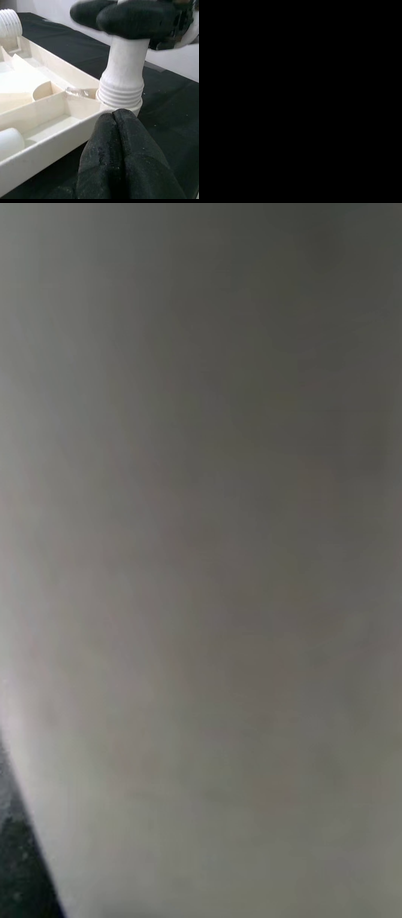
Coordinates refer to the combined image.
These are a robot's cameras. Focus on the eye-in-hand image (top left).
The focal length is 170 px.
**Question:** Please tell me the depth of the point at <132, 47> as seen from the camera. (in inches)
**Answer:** About 6.5 inches.

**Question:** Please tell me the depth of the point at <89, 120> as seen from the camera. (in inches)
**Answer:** About 7.1 inches.

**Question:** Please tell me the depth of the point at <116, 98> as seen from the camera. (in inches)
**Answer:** About 7.7 inches.

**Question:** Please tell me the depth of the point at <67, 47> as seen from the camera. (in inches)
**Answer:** About 19.1 inches.

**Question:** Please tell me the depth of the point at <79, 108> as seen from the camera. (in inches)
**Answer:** About 8.6 inches.

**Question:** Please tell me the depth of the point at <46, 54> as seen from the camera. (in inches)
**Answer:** About 13.1 inches.

